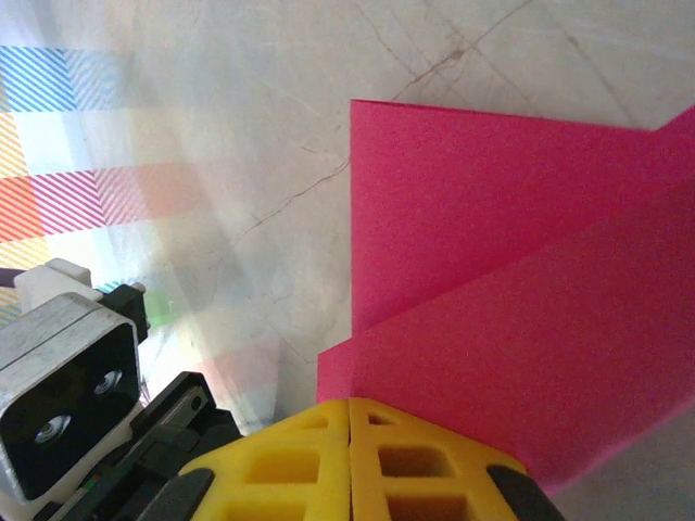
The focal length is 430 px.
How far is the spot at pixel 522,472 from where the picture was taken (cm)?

~6 centimeters.

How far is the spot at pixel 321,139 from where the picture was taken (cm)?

~11 centimeters.

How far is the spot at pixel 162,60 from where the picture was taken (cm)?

~20 centimeters.

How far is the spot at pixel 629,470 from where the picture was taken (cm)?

~6 centimeters.

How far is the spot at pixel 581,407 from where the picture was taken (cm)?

~6 centimeters.

